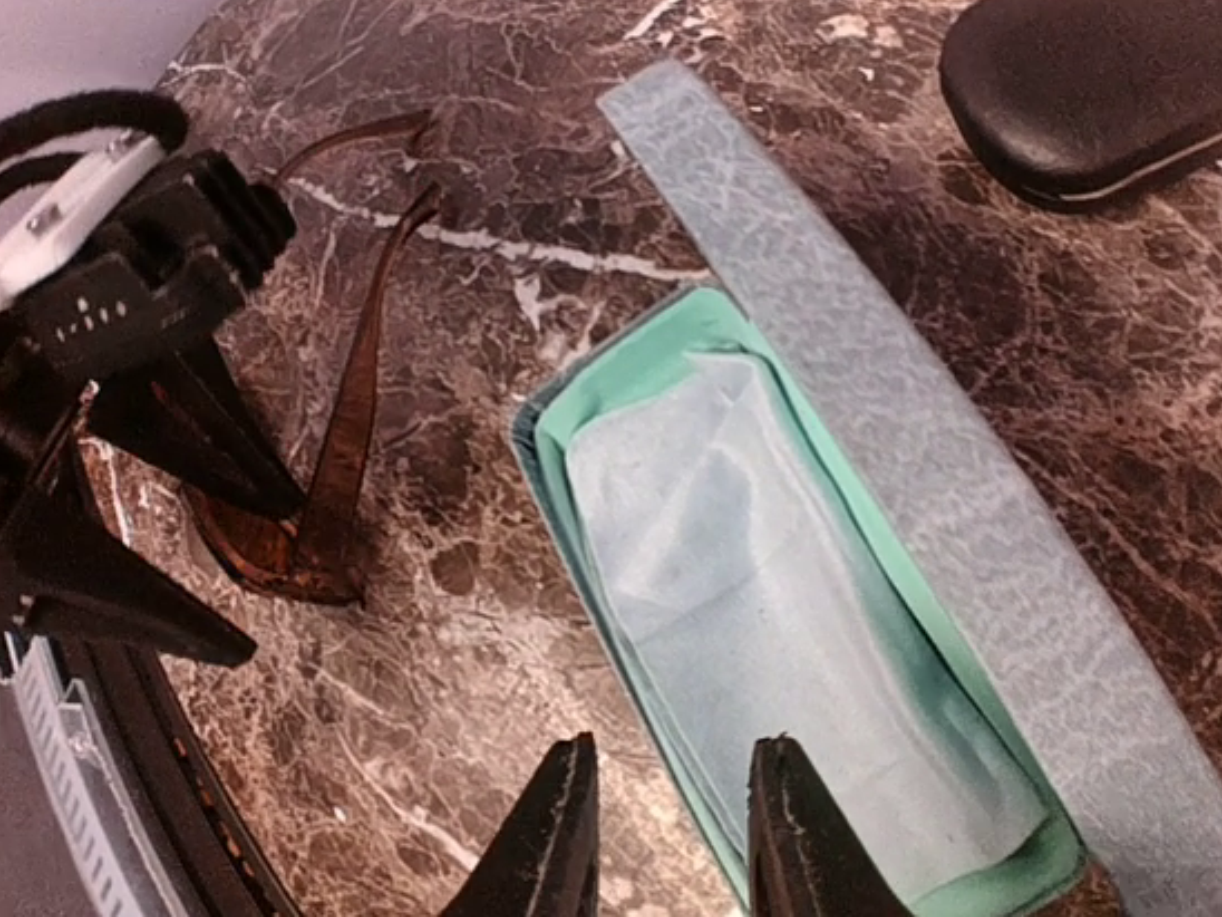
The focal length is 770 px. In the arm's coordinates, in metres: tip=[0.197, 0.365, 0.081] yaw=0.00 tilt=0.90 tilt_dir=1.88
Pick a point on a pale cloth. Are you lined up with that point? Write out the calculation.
Pale cloth: pixel (736, 585)
Spot straight below the gripper: (792, 735)
Error right in the picture ≈ -0.010 m
Error up in the picture ≈ 0.034 m
Picture right, in the arm's axes = (cos(yaw), sin(yaw)) = (cos(0.00), sin(0.00)) = (1.000, 0.000)
Picture up, in the arm's axes = (-sin(yaw), cos(yaw)) = (0.000, 1.000)
Move = error right × picture right + error up × picture up = -0.010 × (1.000, 0.000) + 0.034 × (0.000, 1.000) = (-0.010, 0.034) m
New position = tip + move = (0.197, 0.365) + (-0.010, 0.034) = (0.187, 0.399) m
Length of the move = √((-0.010)² + 0.034²) = 0.035 m
Lined up (within 0.02 m)? 0.035 ≥ 0.02, so no
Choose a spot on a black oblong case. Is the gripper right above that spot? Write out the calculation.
Black oblong case: pixel (1194, 36)
Spot straight below the gripper: (792, 735)
Error right in the picture ≈ 0.119 m
Error up in the picture ≈ 0.141 m
Picture right, in the arm's axes = (cos(yaw), sin(yaw)) = (cos(0.00), sin(0.00)) = (1.000, 0.000)
Picture up, in the arm's axes = (-sin(yaw), cos(yaw)) = (0.000, 1.000)
Move = error right × picture right + error up × picture up = 0.119 × (1.000, 0.000) + 0.141 × (0.000, 1.000) = (0.119, 0.141) m
New position = tip + move = (0.197, 0.365) + (0.119, 0.141) = (0.316, 0.506) m
Length of the move = √(0.119² + 0.141²) = 0.185 m
Lined up (within 0.02 m)? 0.185 ≥ 0.02, so no
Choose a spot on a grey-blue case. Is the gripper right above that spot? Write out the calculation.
Grey-blue case: pixel (870, 427)
Spot straight below the gripper: (792, 735)
Error right in the picture ≈ 0.030 m
Error up in the picture ≈ 0.041 m
Picture right, in the arm's axes = (cos(yaw), sin(yaw)) = (cos(0.00), sin(0.00)) = (1.000, 0.000)
Picture up, in the arm's axes = (-sin(yaw), cos(yaw)) = (0.000, 1.000)
Move = error right × picture right + error up × picture up = 0.030 × (1.000, 0.000) + 0.041 × (0.000, 1.000) = (0.030, 0.041) m
New position = tip + move = (0.197, 0.365) + (0.030, 0.041) = (0.227, 0.406) m
Length of the move = √(0.030² + 0.041²) = 0.051 m
Lined up (within 0.02 m)? 0.051 ≥ 0.02, so no
